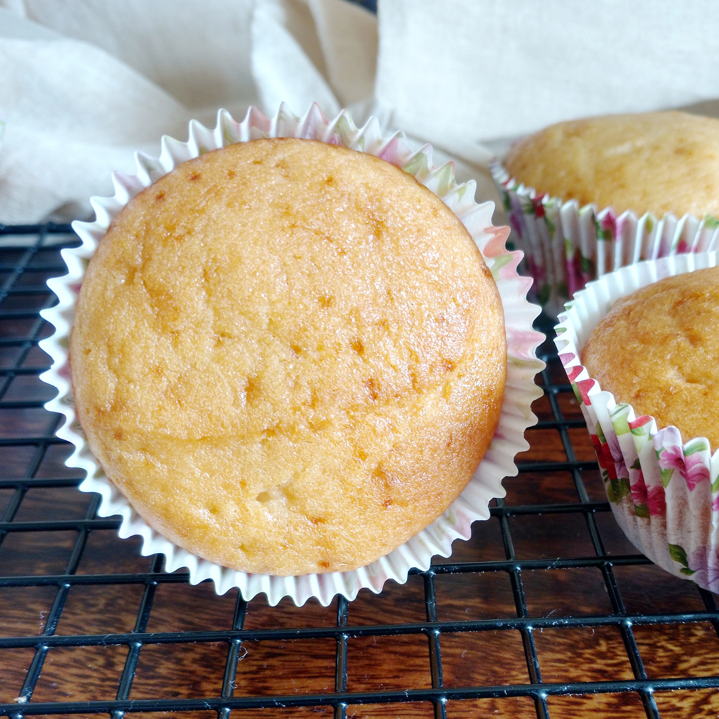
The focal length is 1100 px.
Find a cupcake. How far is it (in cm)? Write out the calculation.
Pixel: (297, 350)
Edges: (64, 257), (524, 440)
Span in pixels = √((524 - 64)² + (440 - 257)²) = 495 px
Real span ≈ 6.8 cm
Depth = focal length · real span / span in pixels = 1100 · 6.8 / 495 = 15.1 cm
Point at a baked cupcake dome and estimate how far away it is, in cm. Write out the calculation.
Pixel: (290, 355)
Edges: (157, 182), (419, 528)
Span in pixels = √((419 - 157)² + (528 - 182)²) = 434 px
Real span ≈ 5.8 cm
Depth = focal length · real span / span in pixels = 1100 · 5.8 / 434 = 14.7 cm
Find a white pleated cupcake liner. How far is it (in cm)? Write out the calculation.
Pixel: (515, 352)
Edges: (137, 154), (472, 521)
Span in pixels = √((472 - 137)² + (521 - 154)²) = 497 px
Real span ≈ 7.4 cm
Depth = focal length · real span / span in pixels = 1100 · 7.4 / 497 = 16.4 cm
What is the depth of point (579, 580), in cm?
16.0
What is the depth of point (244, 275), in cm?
14.5
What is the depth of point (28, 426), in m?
0.192
